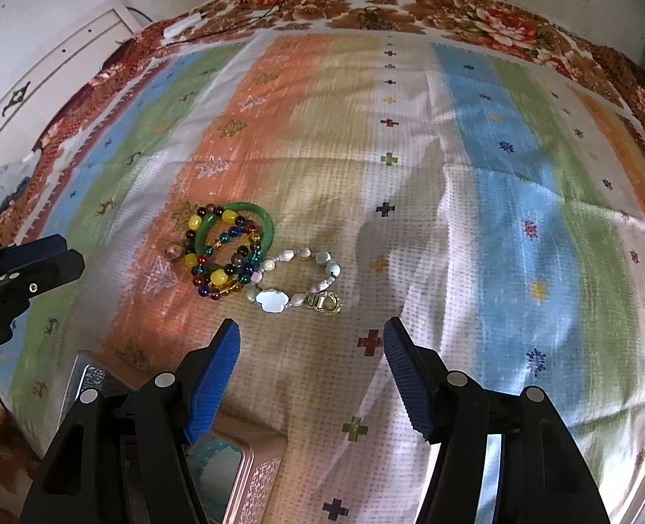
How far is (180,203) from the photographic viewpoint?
10.49 inches

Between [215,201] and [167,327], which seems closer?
[167,327]

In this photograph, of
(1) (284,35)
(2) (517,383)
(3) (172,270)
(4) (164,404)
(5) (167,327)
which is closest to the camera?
(4) (164,404)

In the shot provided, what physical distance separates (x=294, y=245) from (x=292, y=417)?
0.433 ft

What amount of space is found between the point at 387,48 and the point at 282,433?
565mm

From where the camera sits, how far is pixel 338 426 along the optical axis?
0.516 ft

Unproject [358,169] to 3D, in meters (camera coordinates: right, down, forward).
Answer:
(0.035, -0.087, 0.255)

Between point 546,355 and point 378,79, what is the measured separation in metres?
0.39

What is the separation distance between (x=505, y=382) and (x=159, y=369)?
266 millimetres

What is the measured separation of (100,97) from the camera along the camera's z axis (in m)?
0.49

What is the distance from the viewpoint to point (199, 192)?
0.889ft

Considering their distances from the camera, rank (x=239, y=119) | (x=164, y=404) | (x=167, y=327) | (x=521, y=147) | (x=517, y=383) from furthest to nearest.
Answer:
(x=239, y=119) → (x=521, y=147) → (x=167, y=327) → (x=517, y=383) → (x=164, y=404)

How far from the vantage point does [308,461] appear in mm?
147

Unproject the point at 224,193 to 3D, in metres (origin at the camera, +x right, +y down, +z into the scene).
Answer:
(-0.098, -0.069, 0.266)

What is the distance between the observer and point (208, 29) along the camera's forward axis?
22.13 inches

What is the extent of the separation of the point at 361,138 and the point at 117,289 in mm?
293

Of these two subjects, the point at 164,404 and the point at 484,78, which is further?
the point at 484,78

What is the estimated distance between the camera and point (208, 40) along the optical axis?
530mm

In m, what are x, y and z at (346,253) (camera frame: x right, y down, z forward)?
(0.019, -0.006, 0.219)

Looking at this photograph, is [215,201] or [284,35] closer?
[215,201]

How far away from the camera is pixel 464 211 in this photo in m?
0.22

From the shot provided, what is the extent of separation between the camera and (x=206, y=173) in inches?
11.13

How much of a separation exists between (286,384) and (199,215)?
17.1 centimetres
